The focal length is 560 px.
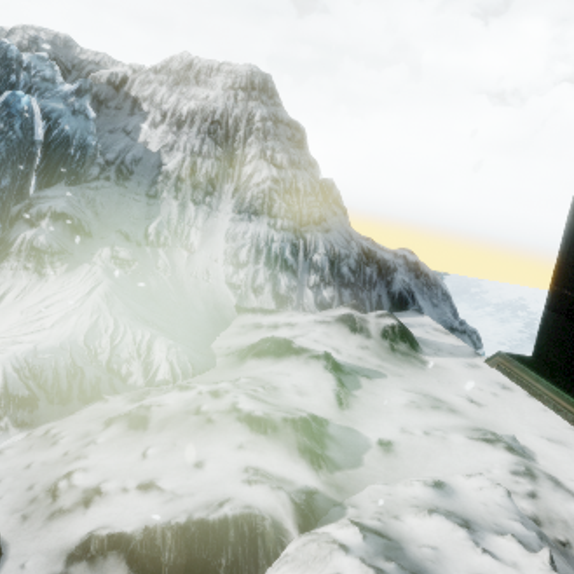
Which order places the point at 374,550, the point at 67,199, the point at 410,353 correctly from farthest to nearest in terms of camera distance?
the point at 67,199, the point at 410,353, the point at 374,550

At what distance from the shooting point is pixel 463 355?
969 cm

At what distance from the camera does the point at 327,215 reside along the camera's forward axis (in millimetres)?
12346

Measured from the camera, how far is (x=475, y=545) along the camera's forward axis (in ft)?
14.0

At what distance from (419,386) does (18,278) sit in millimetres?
6305

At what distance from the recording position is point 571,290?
8.86 metres

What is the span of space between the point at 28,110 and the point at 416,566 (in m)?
10.1

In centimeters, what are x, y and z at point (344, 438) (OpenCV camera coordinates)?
(58, 153, 598)

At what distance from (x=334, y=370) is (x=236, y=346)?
1.94m

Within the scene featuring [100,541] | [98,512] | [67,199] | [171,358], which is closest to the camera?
[100,541]

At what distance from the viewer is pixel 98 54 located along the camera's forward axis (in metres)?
15.7

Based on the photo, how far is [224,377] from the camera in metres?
7.38

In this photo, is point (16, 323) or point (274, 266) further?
point (274, 266)

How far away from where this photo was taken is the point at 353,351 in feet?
27.3

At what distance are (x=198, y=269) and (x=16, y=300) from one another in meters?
3.21

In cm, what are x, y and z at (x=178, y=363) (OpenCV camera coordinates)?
(-149, 101, 770)

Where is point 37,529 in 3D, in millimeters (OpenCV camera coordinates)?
(-1981, 1890, 4547)

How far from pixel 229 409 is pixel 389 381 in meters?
2.75

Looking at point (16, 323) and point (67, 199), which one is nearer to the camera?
point (16, 323)

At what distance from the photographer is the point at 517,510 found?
5.16m

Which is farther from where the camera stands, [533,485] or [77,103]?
[77,103]

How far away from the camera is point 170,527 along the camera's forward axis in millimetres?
4221

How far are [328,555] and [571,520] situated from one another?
2526 mm
